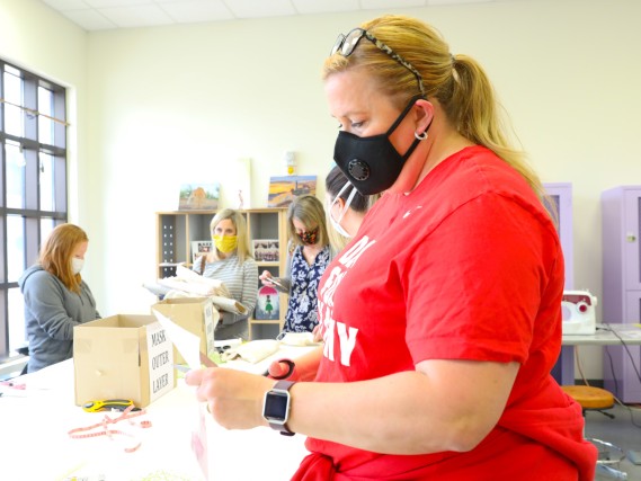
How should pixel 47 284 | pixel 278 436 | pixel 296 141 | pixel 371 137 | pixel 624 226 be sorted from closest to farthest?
1. pixel 371 137
2. pixel 278 436
3. pixel 47 284
4. pixel 624 226
5. pixel 296 141

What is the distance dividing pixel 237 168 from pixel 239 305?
9.14 feet

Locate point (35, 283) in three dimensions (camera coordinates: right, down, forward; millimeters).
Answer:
(-1544, 232, 2962)

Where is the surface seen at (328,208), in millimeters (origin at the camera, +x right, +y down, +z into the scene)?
(27, -109, 1902)

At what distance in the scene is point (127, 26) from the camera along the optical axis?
535 centimetres

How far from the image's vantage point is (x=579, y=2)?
4.80 metres

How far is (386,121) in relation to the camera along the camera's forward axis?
2.77ft

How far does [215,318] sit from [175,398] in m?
0.65

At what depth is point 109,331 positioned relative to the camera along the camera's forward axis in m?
1.65

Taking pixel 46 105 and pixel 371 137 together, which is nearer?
pixel 371 137

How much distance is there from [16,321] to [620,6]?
5.84 metres

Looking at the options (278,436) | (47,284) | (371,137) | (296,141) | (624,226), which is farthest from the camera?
(296,141)

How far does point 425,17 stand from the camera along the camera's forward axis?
4.95 meters

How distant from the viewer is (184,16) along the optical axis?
5.10 m

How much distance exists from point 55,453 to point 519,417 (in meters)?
1.12

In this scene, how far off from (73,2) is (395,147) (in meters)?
4.94

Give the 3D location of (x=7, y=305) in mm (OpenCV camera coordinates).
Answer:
(-2561, 534, 4469)

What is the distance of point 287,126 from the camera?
513cm

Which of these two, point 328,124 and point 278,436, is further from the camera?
point 328,124

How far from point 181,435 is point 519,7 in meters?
4.77

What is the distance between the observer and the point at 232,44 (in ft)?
17.1

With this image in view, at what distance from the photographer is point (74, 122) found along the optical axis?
17.2ft
